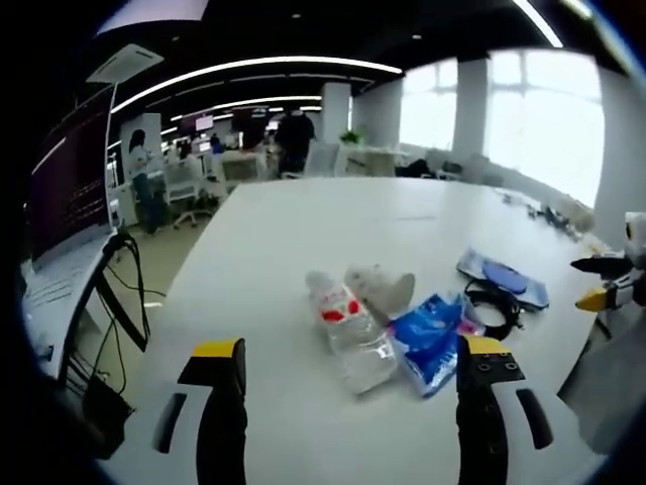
The spot at pixel 499,149 vs the spot at pixel 409,341: is the first one nearer the camera? Answer yes or no. No
How far does the spot at pixel 368,110 lie from the point of view of this shot (feet)? The depth is 17.0 feet.
Where along the depth axis is the spot at pixel 231,187, counting from the camera (feet)? It's 6.7 feet away.
Which one is deeper in the image, the spot at pixel 190,353 or the spot at pixel 185,201? The spot at pixel 185,201 lies farther out.
Quick one: depth of the spot at pixel 503,260 (feet)? Maybe 1.4 feet.
